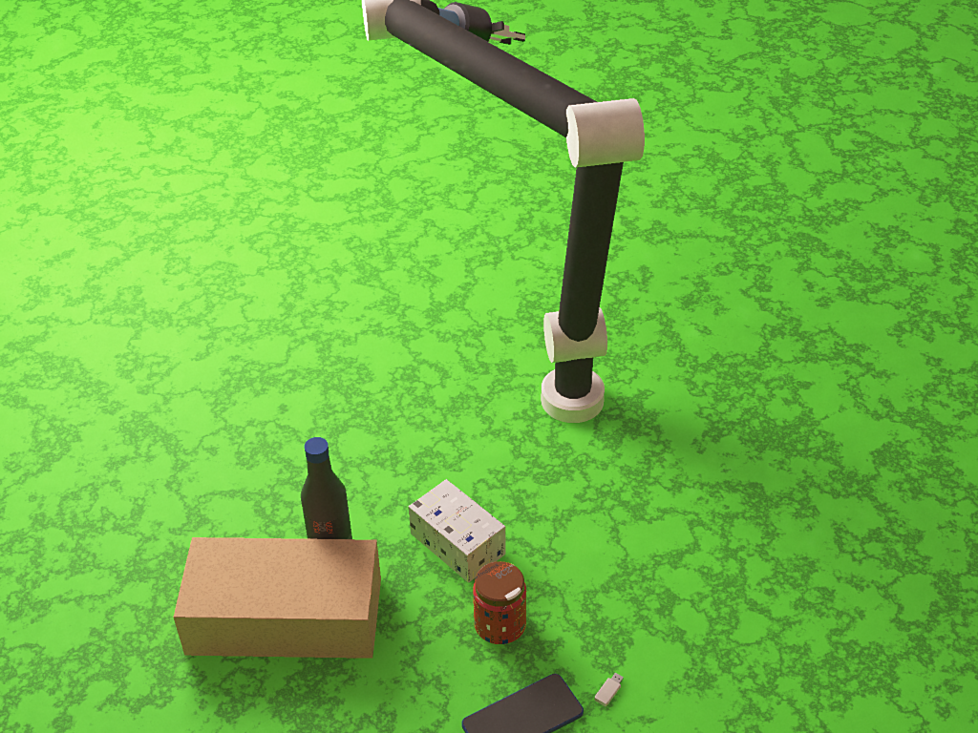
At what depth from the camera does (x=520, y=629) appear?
5.769ft

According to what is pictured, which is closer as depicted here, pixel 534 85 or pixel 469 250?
pixel 534 85

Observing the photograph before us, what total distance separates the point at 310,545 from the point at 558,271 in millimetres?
747

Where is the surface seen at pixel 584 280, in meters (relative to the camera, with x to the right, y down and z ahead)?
(0.128, -0.116, 1.826)

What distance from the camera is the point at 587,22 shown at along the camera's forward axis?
2898mm

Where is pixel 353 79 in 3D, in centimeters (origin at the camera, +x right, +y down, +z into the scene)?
(-27.4, -58.2, 274.8)

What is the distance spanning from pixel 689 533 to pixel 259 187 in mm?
1077

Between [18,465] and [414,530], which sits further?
[18,465]

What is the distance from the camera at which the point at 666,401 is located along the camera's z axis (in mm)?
2083

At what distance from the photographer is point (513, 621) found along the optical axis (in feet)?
5.690

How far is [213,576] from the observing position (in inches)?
68.79

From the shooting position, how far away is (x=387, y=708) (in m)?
1.702

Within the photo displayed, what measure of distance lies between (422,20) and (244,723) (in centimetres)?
96.3

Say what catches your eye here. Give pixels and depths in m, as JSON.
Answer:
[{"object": "box", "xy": [457, 530], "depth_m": 1.828}, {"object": "phone", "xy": [528, 710], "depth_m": 1.688}]

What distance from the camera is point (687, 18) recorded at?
2.904m

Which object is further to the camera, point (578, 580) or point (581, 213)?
point (578, 580)

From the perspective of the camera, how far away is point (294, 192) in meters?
2.478

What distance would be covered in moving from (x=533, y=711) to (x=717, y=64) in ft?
5.128
